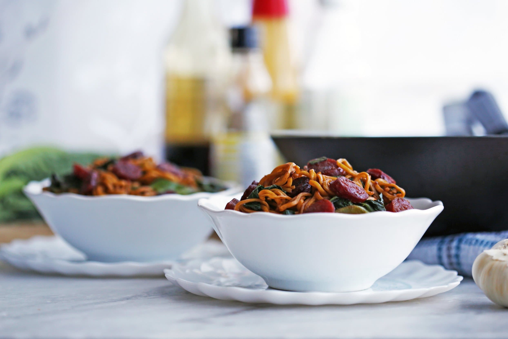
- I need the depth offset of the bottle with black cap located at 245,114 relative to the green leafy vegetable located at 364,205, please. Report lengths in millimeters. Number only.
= 416
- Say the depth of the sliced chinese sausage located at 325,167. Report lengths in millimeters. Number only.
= 626
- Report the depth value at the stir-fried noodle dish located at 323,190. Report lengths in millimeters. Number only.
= 586
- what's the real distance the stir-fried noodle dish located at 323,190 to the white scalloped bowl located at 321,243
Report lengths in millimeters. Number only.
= 44
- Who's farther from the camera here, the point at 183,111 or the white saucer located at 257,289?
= point at 183,111
